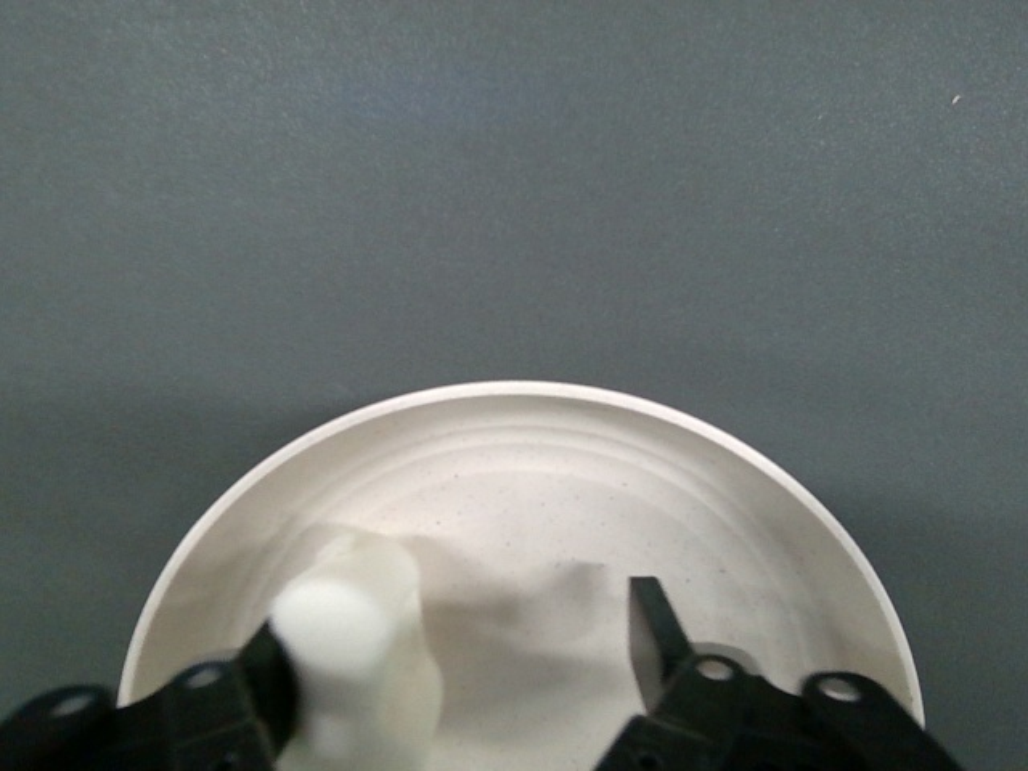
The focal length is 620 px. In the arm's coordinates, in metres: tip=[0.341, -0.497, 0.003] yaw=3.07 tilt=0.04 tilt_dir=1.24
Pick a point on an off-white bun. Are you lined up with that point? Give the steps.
Off-white bun: at (357, 651)
Where the gripper would land: (482, 610)
Offset right in the image ≈ -0.022 m
Offset up in the image ≈ 0.013 m, ignoring height (the point only appears below the landing spot because of the viewpoint)
Image right, in the arm's axes = (cos(yaw), sin(yaw)) = (cos(3.07), sin(3.07)) = (-0.997, 0.072)
Image up, in the arm's axes = (-sin(yaw), cos(yaw)) = (-0.072, -0.997)
Move = offset right · image right + offset up · image up = -0.022 · (-0.997, 0.072) + 0.013 · (-0.072, -0.997) = (0.021, -0.015) m
Target = tip + move = (0.341, -0.497) + (0.021, -0.015) = (0.362, -0.512) m
Distance to move = √(0.021² + (-0.015)²) = 0.026 m
Lined up (within 0.02 m)? 0.026 ≥ 0.02, so no
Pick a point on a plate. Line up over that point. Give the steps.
Plate: at (530, 405)
Where the gripper would land: (482, 610)
Offset right in the image ≈ 0.015 m
Offset up in the image ≈ 0.059 m
Image right, in the arm's axes = (cos(yaw), sin(yaw)) = (cos(3.07), sin(3.07)) = (-0.997, 0.072)
Image up, in the arm's axes = (-sin(yaw), cos(yaw)) = (-0.072, -0.997)
Move = offset right · image right + offset up · image up = 0.015 · (-0.997, 0.072) + 0.059 · (-0.072, -0.997) = (-0.019, -0.058) m
Target = tip + move = (0.341, -0.497) + (-0.019, -0.058) = (0.322, -0.555) m
Distance to move = √((-0.019)² + (-0.058)²) = 0.061 m
Lined up before the move (within 0.02 m)? 0.061 ≥ 0.02, so no
